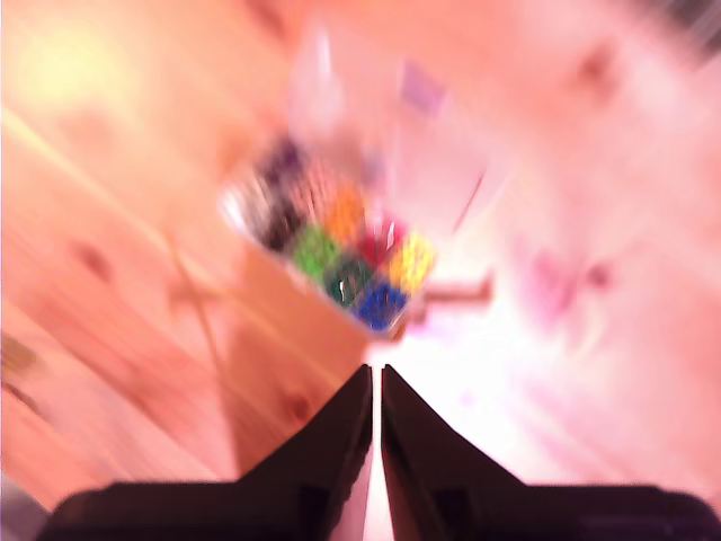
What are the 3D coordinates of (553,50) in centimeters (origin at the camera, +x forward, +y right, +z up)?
(31.2, 11.3, 13.6)

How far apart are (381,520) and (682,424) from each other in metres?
0.192

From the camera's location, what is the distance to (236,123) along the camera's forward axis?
320mm

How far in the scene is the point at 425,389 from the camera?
31.6 centimetres

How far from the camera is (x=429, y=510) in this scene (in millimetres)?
74

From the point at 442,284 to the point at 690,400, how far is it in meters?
0.165

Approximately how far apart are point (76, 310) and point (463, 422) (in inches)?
9.95

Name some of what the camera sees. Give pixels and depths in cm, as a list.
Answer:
- box [338, 254]: 30.7 cm

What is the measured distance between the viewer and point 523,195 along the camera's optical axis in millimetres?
314

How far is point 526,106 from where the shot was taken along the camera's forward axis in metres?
0.313

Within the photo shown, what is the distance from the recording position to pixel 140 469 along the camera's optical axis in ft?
1.053

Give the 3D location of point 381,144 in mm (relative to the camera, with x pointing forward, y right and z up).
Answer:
(316, 8, 80)

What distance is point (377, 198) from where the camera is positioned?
30.6 cm

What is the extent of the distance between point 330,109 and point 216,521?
293 mm

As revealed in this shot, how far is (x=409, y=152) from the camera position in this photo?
316 millimetres
